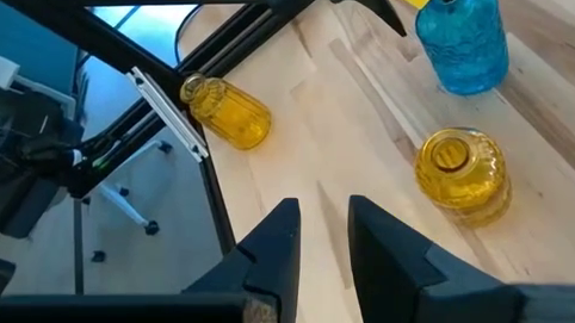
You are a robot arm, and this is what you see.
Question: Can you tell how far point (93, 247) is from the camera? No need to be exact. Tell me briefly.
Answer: About 207 centimeters from the camera.

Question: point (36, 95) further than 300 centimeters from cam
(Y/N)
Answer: N

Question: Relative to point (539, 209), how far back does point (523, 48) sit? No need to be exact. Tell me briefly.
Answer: Roughly 5 centimeters farther from the camera.

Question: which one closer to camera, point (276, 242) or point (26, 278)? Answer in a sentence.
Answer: The closer one is point (276, 242).

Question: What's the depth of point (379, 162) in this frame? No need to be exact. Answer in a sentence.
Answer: It's roughly 39 centimeters from the lens.

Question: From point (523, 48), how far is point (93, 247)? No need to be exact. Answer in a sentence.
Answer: The distance is about 220 centimeters.

